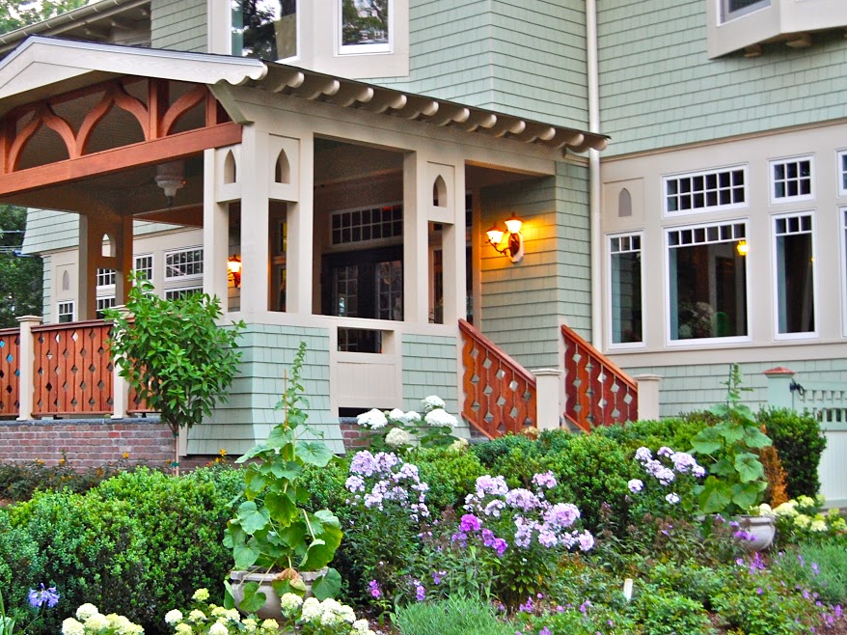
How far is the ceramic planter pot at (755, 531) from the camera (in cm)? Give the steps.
Opposite edges: (739, 527), (775, 527)
Physical span: about 25.2 cm
Span in the image = 775 - 739 = 36 px
Focal length: about 1250 px
Depth = focal length * physical span / span in the image = 1250 * 25.2 / 36 = 875.0 cm
